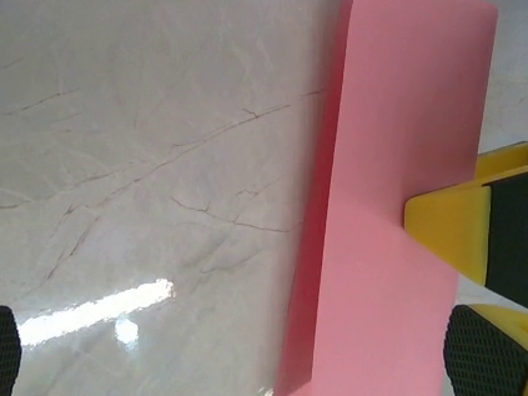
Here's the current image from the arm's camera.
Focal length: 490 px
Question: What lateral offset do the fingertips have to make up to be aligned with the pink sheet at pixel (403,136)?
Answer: right 7.6cm

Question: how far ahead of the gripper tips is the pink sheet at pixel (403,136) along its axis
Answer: roughly 12.4cm

